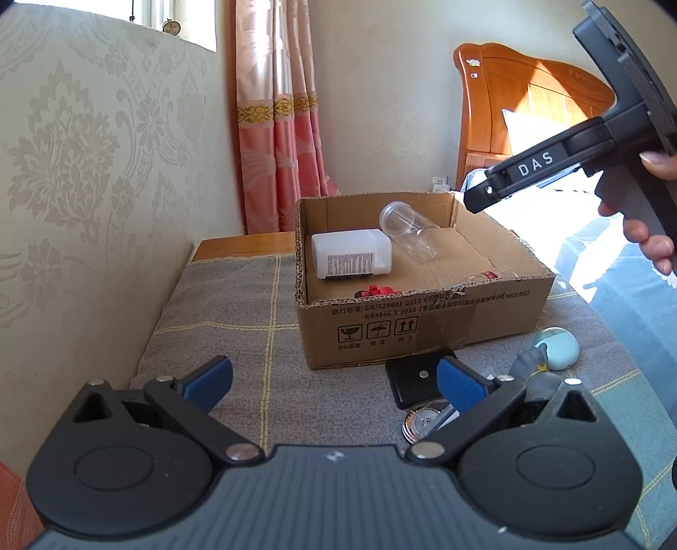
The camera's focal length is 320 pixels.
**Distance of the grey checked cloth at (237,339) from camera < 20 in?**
yes

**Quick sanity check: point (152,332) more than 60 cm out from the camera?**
no

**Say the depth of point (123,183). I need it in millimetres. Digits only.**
268

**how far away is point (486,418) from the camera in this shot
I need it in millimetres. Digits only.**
69

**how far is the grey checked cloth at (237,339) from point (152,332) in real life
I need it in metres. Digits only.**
0.121

